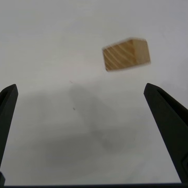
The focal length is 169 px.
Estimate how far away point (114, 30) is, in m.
0.182
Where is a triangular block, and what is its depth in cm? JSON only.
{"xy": [126, 54], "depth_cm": 16.4}
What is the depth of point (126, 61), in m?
0.165
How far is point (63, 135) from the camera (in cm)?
18.8
